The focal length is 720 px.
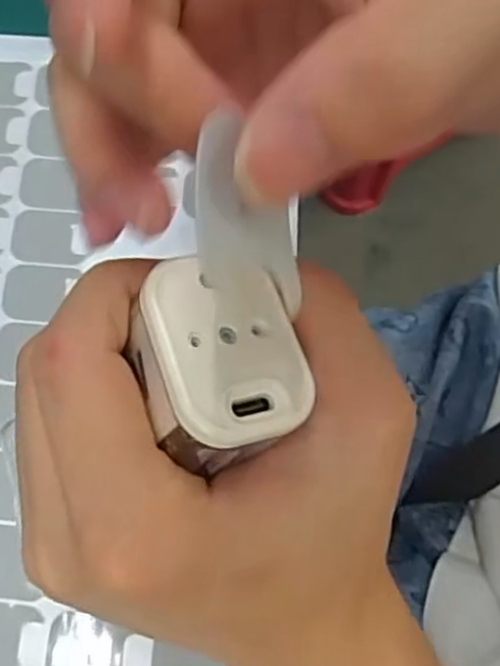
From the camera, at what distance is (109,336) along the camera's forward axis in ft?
0.477

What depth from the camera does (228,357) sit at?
0.475ft

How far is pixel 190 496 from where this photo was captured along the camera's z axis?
146 mm

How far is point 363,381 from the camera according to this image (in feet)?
0.531

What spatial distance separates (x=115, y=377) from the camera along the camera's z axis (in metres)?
0.145
